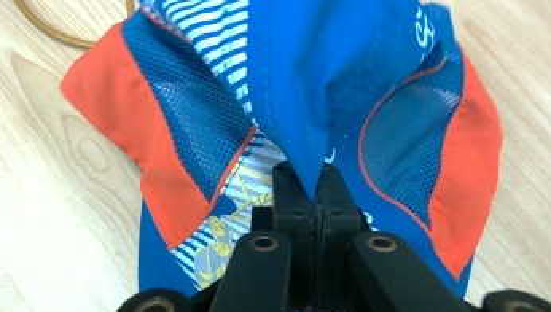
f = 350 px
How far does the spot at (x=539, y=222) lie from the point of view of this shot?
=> 0.188 m.
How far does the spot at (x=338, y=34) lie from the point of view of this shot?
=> 0.110 m.
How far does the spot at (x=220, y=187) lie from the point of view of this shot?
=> 0.137 m.
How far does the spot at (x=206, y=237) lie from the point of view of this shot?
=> 0.142 m.
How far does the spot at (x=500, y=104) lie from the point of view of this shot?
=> 0.202 m.
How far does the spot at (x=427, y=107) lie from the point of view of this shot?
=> 0.156 m.
